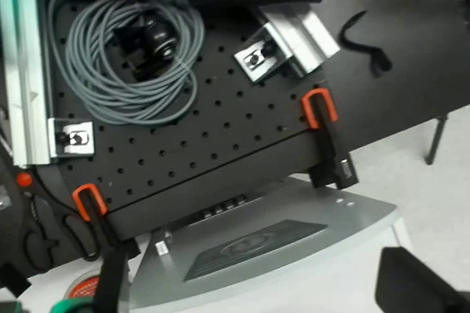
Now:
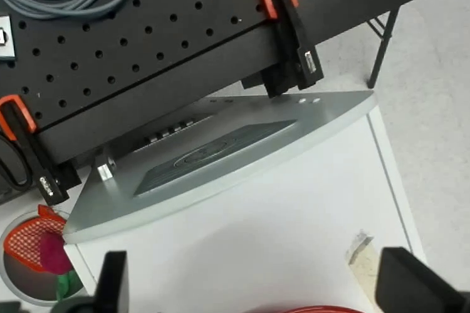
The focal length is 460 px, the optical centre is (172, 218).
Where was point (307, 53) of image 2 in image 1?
[343, 161]
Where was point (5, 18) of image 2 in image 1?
[88, 123]
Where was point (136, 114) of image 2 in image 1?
[191, 202]
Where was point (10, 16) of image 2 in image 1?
[93, 122]
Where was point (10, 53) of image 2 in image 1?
[90, 150]
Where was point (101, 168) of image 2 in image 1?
[159, 244]
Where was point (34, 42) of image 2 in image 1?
[110, 142]
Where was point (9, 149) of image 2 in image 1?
[82, 226]
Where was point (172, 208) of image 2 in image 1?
[212, 299]
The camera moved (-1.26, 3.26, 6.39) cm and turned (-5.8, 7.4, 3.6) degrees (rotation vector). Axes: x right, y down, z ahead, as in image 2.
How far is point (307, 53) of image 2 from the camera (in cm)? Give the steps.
Same point in image 1: (343, 161)
Lens distortion: small
Without the rotation = (343, 161) rotated by (5.8, -7.4, -3.6) degrees = (275, 107)
Parallax in y = 107 - 53 = 54 px
Pixels from centre = 107 - 218 = -111 px
Depth = (focal length * move down - pixels from centre * move ahead) / parallax = (460 * 3.26 - (-111) * 6.39) / 54 = (1499.6 - (-709.29)) / 54 = 2208.89 / 54 = 40.9 cm
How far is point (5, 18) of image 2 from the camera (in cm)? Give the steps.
Same point in image 1: (88, 123)
Lens distortion: small
Without the rotation = (88, 123) rotated by (5.8, -7.4, -3.6) degrees = (14, 77)
Parallax in y = 77 - 18 = 59 px
Pixels from centre = 77 - 218 = -141 px
Depth = (focal length * move down - pixels from centre * move ahead) / parallax = (460 * 3.26 - (-141) * 6.39) / 59 = (1499.6 - (-900.99)) / 59 = 2400.59 / 59 = 40.7 cm
